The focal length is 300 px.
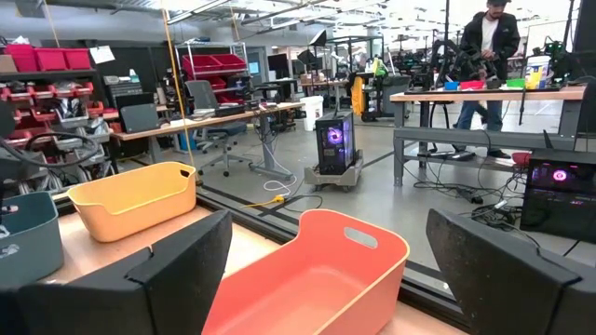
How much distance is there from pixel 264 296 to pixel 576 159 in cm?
205.9

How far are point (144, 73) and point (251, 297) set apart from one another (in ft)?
13.26

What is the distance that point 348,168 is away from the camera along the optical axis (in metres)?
2.56

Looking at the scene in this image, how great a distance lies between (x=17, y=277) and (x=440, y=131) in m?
2.41

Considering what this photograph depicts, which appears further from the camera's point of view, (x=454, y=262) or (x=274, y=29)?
(x=274, y=29)

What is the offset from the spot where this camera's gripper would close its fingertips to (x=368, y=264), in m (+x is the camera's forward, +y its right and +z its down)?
(0.228, 0.067, 0.088)

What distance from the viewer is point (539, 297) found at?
0.06 metres

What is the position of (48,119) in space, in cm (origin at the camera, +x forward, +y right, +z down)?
(173.3, -145.0, -28.7)

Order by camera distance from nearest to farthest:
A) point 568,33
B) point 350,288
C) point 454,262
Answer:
1. point 454,262
2. point 350,288
3. point 568,33

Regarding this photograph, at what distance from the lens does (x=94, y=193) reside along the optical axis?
0.58 metres

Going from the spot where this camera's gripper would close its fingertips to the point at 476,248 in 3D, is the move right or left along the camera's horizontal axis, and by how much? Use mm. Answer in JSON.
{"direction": "right", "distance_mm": 37}

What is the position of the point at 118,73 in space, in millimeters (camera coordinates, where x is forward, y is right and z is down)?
(3558, -2141, -1141)

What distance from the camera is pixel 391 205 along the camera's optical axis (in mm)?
2248

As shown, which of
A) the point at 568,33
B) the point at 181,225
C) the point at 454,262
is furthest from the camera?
the point at 568,33

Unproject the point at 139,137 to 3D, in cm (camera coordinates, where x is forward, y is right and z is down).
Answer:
(202.9, -107.9, -21.5)

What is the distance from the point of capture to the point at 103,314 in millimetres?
48

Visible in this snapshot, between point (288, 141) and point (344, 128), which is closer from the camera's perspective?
point (344, 128)

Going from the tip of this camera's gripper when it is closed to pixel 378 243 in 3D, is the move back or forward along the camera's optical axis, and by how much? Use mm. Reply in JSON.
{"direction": "forward", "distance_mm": 221}

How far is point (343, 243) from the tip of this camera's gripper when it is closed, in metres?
0.26

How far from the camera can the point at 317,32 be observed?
4.95 m

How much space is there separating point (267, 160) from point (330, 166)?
0.75 m

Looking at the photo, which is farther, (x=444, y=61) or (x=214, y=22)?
(x=214, y=22)

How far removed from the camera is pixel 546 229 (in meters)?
1.79

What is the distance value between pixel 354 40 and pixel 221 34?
2.12 m

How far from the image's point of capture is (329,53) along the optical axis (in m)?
4.86

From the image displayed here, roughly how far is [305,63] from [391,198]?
321.7 centimetres

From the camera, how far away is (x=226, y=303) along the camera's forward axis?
12.03 inches
